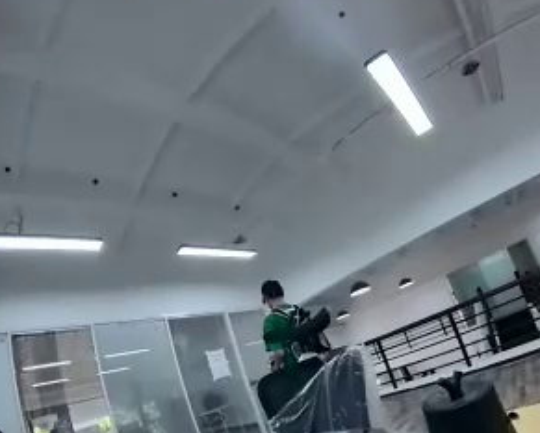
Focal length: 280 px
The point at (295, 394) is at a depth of 107 cm.
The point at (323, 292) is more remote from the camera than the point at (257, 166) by 75 cm.
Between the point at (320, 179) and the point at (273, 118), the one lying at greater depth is the point at (320, 179).
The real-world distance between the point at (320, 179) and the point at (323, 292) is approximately 202 cm.
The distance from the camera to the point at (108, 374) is 356 cm.
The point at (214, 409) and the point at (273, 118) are 421 cm apart.
